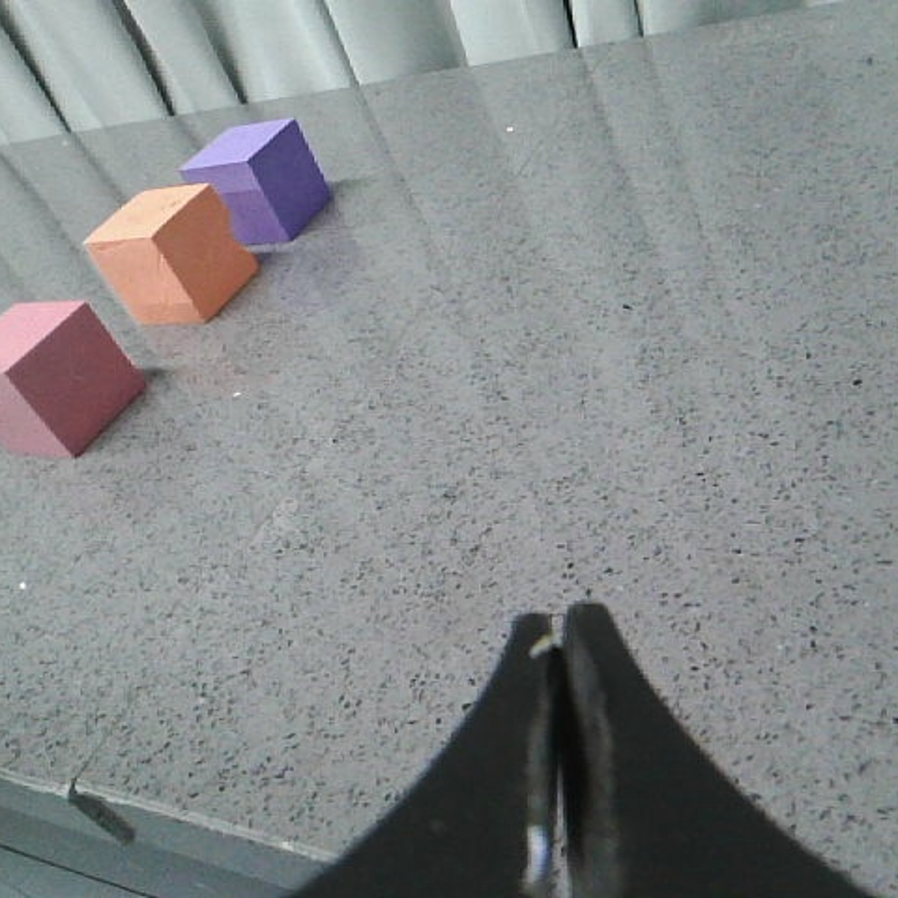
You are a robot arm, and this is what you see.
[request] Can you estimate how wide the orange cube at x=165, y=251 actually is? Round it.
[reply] about 8 cm
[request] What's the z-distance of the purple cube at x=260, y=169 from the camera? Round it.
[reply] about 60 cm
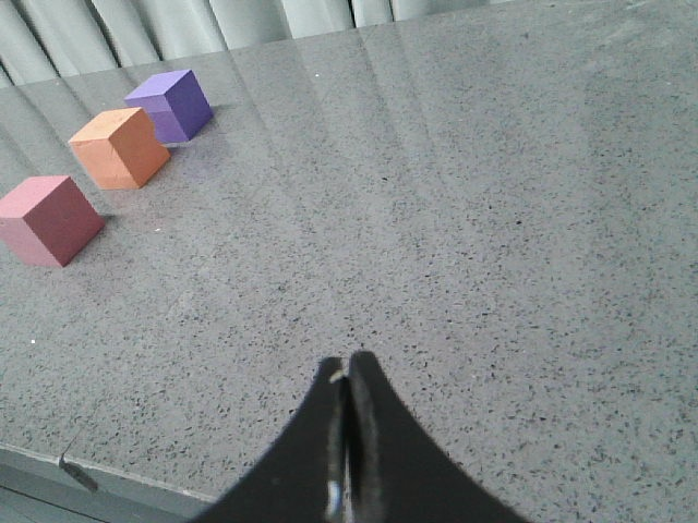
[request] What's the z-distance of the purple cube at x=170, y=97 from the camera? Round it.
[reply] about 59 cm
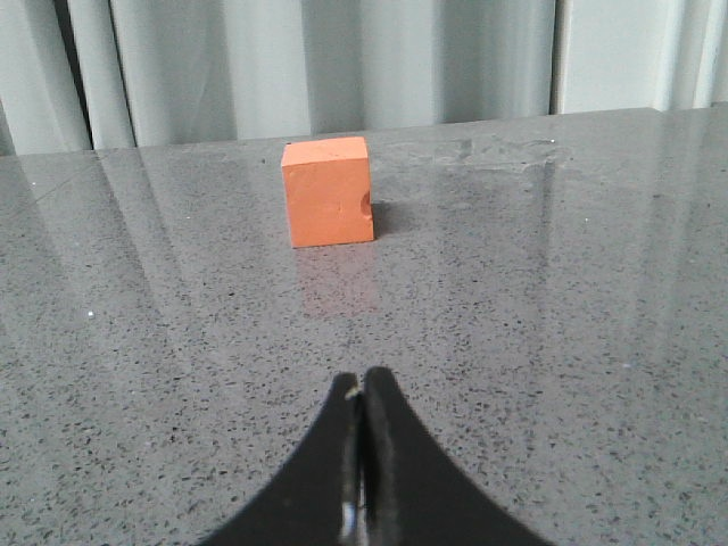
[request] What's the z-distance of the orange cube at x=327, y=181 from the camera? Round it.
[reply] about 38 cm
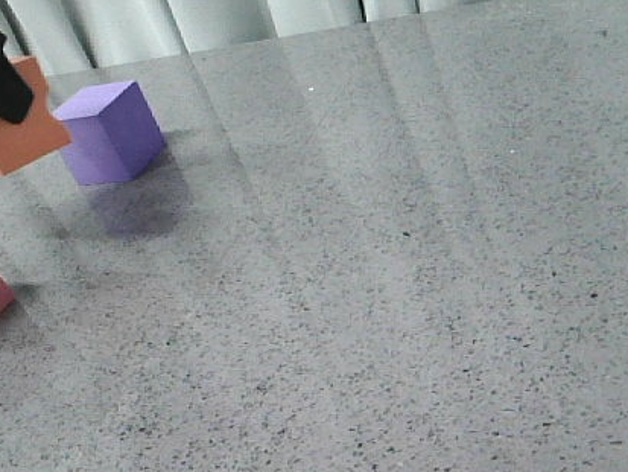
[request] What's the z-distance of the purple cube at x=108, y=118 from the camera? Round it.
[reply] about 59 cm
